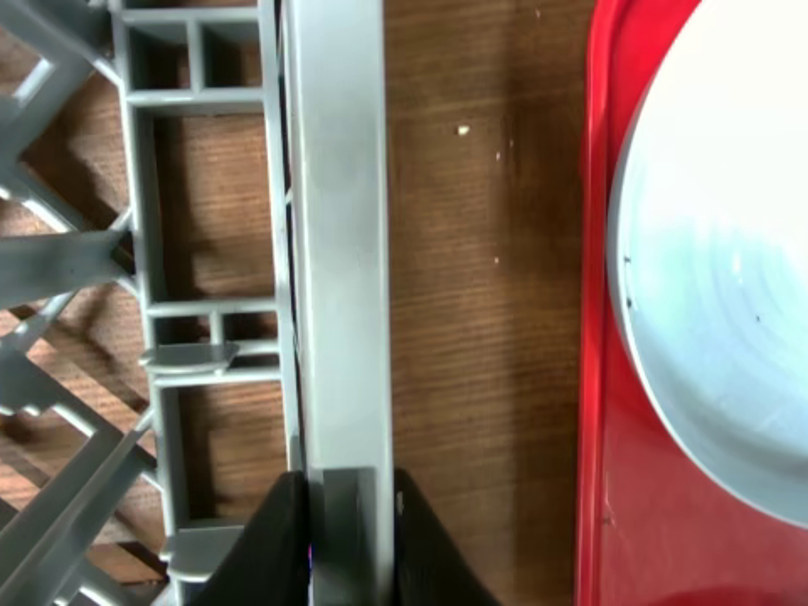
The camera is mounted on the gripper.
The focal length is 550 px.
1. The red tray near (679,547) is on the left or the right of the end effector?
right
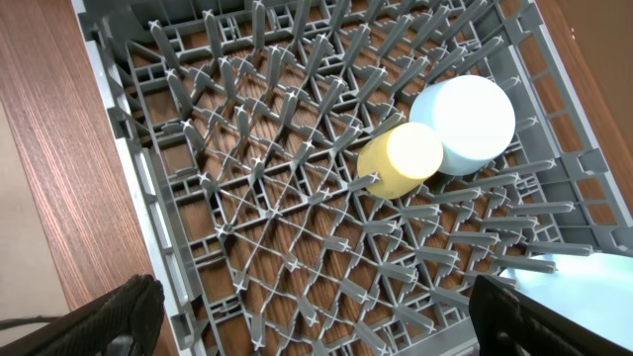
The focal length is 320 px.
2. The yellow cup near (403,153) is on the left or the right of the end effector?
right
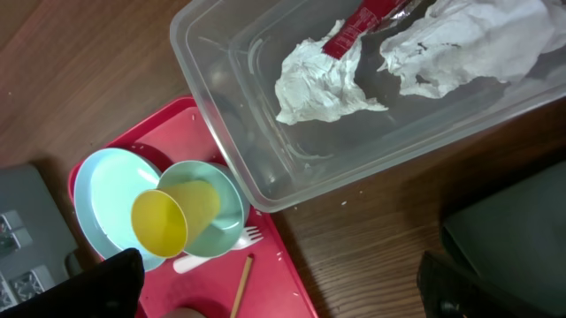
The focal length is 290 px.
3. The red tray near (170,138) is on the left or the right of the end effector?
left
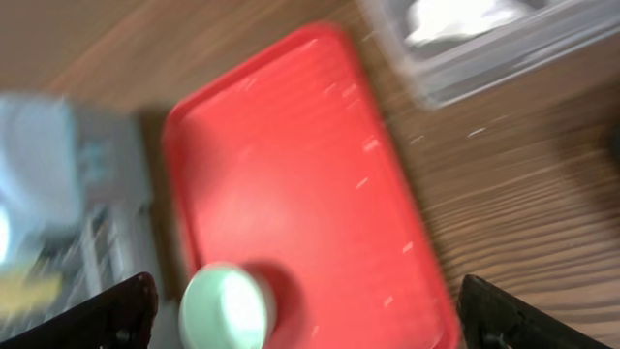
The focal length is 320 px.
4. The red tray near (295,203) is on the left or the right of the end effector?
left
